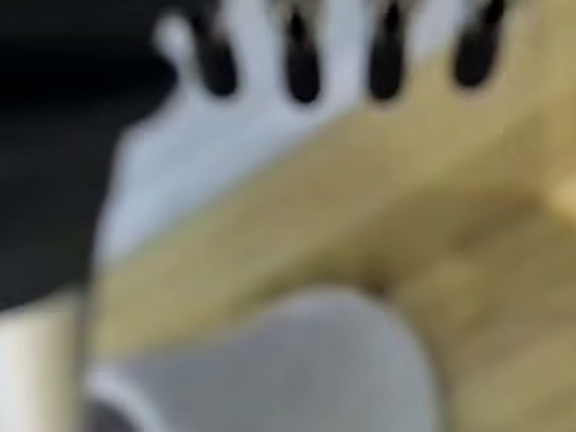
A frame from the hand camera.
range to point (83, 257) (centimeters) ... 10.8
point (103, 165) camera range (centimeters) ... 9.4
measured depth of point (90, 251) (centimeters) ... 10.9
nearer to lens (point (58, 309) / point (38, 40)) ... point (38, 40)
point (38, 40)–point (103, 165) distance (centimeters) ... 2.6
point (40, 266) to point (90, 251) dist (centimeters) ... 0.8
